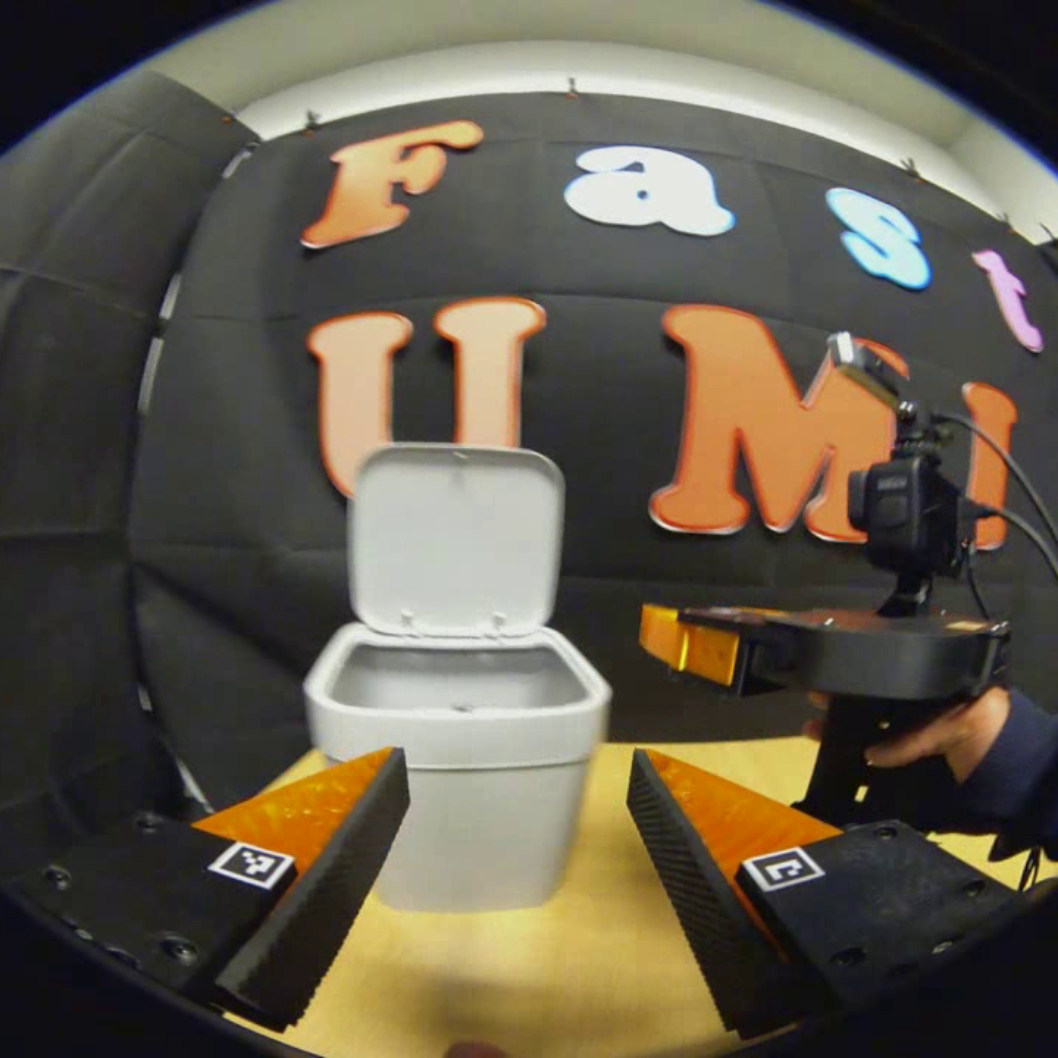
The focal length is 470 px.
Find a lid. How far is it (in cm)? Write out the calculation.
Location: (456, 509)
Opposite edges: (350, 540), (560, 540)
Apparent size = 560 - 350 = 210 px
Physical size ≈ 21.9 cm
Depth = focal length · physical size / apparent size = 470 · 21.9 / 210 = 49.0 cm
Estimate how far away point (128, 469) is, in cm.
57.4
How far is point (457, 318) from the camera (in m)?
0.573
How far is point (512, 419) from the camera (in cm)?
59.2
